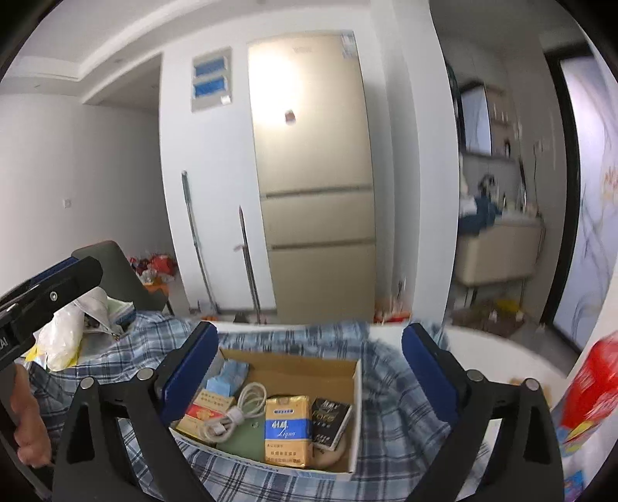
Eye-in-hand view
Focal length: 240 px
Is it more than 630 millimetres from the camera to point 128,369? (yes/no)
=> No.
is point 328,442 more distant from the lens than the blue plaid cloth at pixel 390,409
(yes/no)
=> No.
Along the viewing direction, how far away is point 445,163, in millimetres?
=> About 1001 millimetres.
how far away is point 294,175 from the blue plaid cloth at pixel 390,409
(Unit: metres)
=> About 0.963 metres.
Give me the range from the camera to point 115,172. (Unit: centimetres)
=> About 207.4 centimetres.
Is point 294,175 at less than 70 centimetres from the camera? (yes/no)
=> No.
